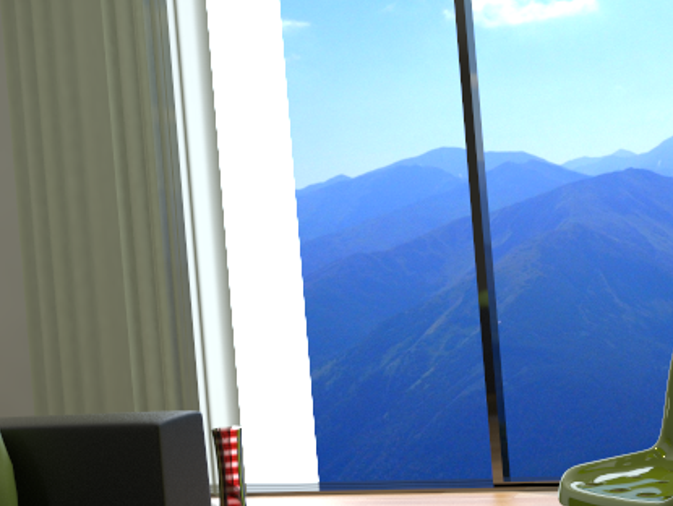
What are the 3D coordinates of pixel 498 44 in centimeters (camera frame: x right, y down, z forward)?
(134, -173, 1186)

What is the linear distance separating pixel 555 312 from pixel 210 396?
624cm

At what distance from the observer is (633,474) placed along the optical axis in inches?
137

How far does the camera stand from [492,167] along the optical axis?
11.9 metres

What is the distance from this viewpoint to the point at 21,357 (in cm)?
655

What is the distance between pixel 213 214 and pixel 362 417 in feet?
20.1

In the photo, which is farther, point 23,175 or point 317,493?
point 23,175

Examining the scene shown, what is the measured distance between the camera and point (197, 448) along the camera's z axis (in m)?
3.81

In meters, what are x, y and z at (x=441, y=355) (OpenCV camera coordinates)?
(0.88, 0.86, 11.95)

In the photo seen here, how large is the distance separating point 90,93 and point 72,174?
360mm

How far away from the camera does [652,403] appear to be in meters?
11.6

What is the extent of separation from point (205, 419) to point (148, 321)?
0.48m

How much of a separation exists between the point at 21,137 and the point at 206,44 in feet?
3.29

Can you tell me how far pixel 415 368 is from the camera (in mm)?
11959

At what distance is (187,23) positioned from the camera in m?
6.03

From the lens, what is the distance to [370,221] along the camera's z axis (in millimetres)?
11939

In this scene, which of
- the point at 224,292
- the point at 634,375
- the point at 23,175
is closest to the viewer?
the point at 224,292

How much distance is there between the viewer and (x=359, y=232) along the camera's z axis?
11927mm

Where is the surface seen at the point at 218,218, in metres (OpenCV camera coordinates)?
(-0.49, -0.15, 6.01)

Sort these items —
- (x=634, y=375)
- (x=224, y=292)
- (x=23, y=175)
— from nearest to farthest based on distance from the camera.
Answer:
(x=224, y=292) < (x=23, y=175) < (x=634, y=375)

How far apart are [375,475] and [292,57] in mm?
3523

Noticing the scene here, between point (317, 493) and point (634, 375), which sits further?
point (634, 375)
